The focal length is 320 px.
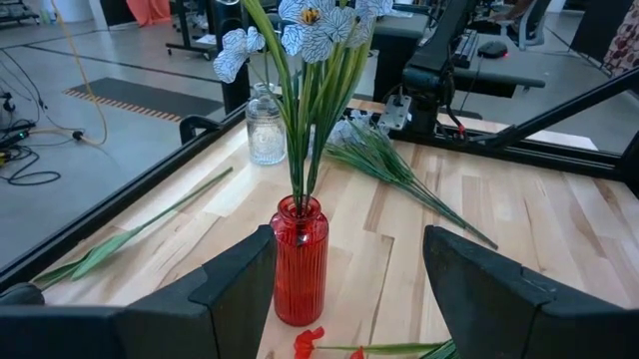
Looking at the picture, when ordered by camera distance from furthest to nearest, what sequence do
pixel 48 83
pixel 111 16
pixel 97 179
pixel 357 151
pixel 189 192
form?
1. pixel 111 16
2. pixel 48 83
3. pixel 97 179
4. pixel 357 151
5. pixel 189 192

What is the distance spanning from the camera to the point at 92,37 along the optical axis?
4361 millimetres

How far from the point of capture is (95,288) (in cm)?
33.8

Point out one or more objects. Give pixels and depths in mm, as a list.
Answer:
- red vase (299, 260): 265 mm

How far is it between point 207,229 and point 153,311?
1.313 ft

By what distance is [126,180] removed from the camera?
1880 mm

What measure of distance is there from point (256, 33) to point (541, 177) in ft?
1.834

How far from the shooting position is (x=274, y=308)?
0.328 m

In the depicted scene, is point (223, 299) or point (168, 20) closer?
point (223, 299)

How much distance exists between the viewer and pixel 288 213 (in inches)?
10.15

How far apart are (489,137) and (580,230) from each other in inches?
8.87

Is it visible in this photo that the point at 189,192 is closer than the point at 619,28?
Yes

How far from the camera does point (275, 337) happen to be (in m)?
0.305

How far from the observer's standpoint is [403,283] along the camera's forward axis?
1.191 feet

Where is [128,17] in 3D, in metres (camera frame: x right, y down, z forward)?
(-2.932, -2.495, 4.834)

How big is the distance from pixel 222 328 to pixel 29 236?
77.85 inches

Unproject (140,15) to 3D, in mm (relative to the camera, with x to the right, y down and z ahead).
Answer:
(-2696, -2475, 4739)

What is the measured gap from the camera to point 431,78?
55.2cm
